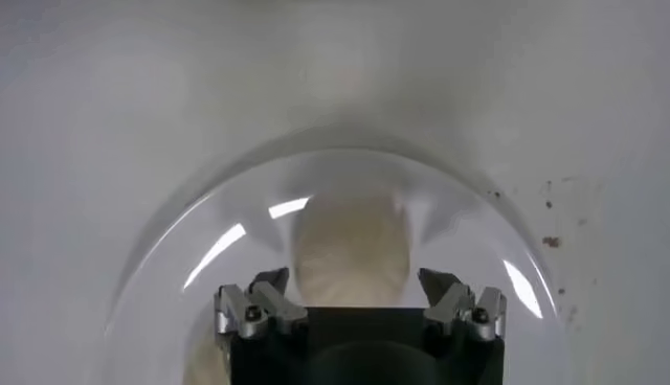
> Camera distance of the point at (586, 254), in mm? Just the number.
263
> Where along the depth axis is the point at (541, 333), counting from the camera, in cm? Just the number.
24.8
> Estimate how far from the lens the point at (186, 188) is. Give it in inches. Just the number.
9.3
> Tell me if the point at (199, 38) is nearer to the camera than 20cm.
No.
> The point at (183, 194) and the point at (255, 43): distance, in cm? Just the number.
11.9
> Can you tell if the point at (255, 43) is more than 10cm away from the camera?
Yes.
